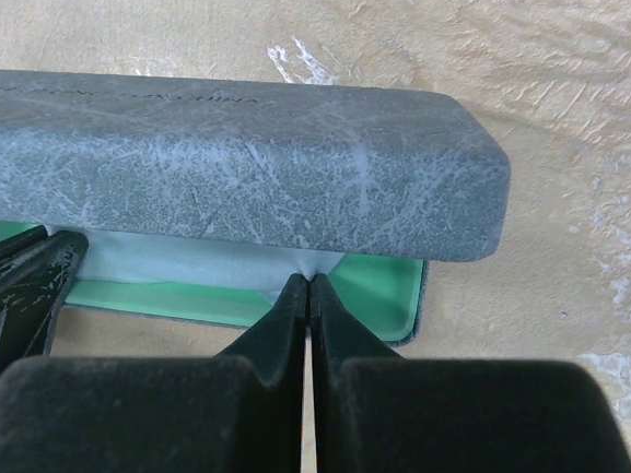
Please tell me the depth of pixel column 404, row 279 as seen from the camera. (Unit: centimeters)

15.2 centimeters.

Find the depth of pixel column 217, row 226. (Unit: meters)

0.071 meters.

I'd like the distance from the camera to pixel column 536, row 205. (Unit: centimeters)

14.5 centimeters.

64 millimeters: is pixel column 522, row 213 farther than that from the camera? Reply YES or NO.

YES.

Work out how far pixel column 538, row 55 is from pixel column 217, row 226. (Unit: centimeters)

11.8 centimeters.

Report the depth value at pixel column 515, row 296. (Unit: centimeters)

15.5 centimeters.

